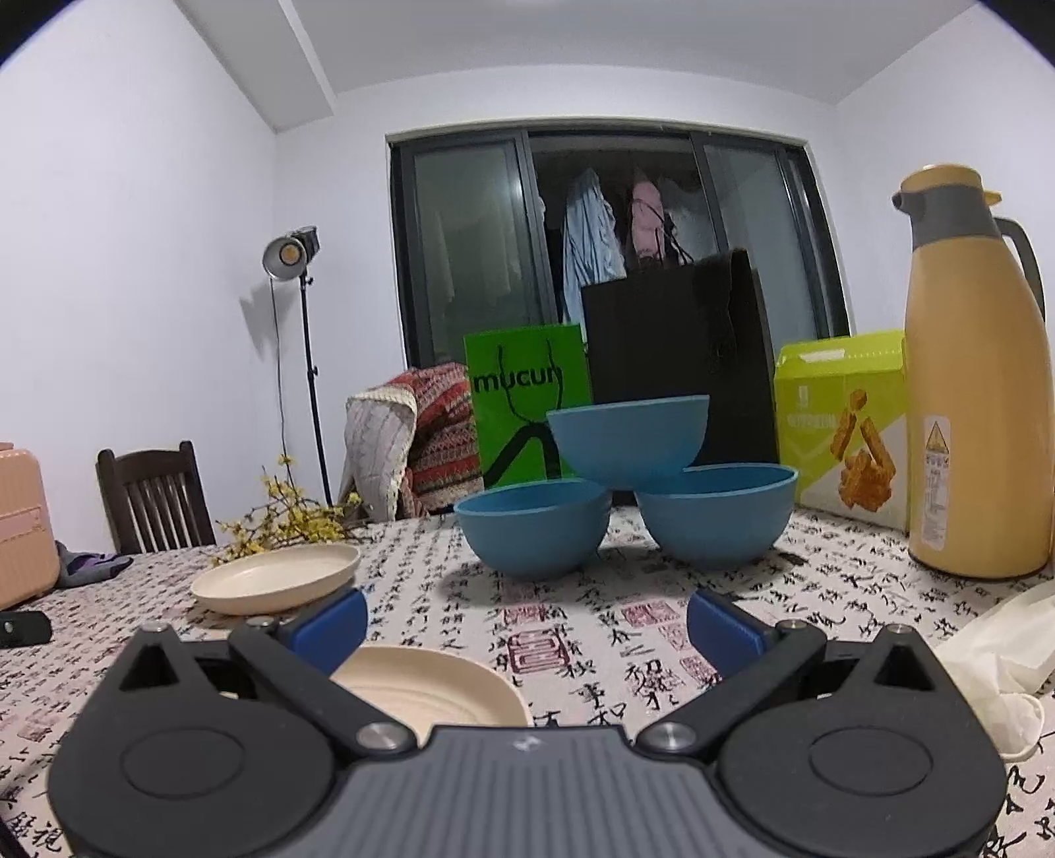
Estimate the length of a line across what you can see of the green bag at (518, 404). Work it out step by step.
True span ≈ 17.1 cm
Endpoints: (474, 411), (590, 395)
Span in pixels = √((590 - 474)² + (411 - 395)²) = 117 px
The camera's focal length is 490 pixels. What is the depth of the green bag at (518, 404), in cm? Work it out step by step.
Depth = focal length · true span / span in pixels = 490 · 17.1 / 117 = 71.6 cm
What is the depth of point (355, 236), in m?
1.98
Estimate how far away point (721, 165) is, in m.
2.21
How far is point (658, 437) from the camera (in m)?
0.39
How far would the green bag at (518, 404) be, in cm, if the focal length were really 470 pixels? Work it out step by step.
Depth = focal length · true span / span in pixels = 470 · 17.1 / 117 = 68.7 cm
